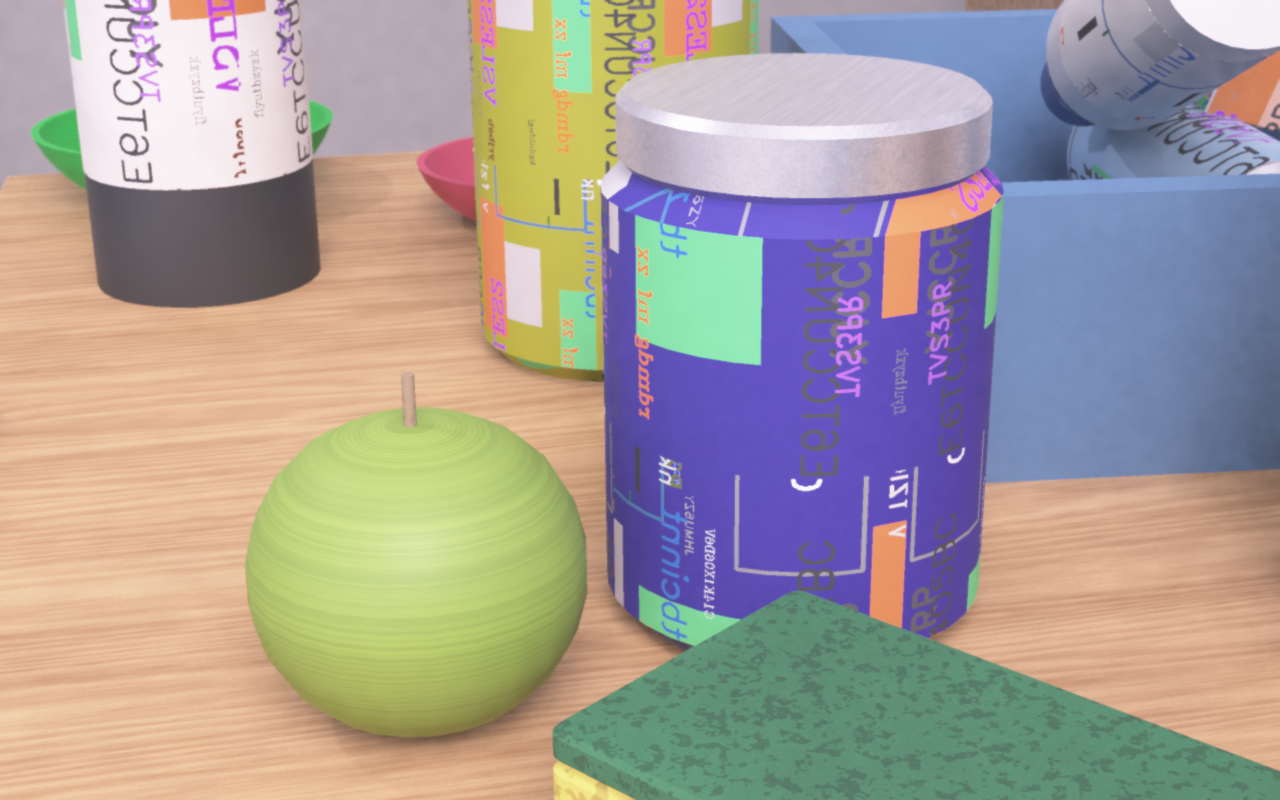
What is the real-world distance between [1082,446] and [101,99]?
0.327 metres

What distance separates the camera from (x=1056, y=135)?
69.6 centimetres

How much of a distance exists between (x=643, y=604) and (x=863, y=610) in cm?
4.7

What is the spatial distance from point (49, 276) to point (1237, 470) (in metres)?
0.400

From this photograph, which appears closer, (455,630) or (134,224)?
(455,630)

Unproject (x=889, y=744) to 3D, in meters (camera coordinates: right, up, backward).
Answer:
(0.040, -0.055, -0.295)

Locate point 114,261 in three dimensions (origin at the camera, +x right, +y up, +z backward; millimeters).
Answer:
(-174, 46, -611)

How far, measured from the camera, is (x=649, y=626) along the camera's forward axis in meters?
0.387

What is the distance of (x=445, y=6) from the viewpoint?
3975mm

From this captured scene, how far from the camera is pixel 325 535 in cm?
33.0

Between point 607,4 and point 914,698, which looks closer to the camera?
point 914,698

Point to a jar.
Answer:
(798, 339)

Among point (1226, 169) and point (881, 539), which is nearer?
point (881, 539)

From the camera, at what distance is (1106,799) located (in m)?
0.280

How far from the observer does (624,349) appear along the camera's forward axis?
0.372 meters

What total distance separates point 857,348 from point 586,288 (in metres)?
0.184

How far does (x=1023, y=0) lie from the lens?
338.5 centimetres

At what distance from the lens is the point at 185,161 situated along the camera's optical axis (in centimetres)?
59.0
